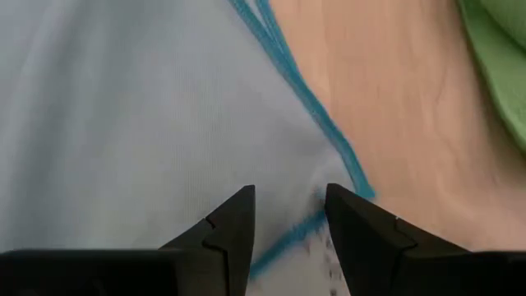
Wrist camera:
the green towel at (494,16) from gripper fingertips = 14 centimeters.
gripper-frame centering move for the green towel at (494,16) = Right: 11 centimeters and up: 7 centimeters.
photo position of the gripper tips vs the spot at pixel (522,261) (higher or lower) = Higher.
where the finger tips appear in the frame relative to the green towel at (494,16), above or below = Below.
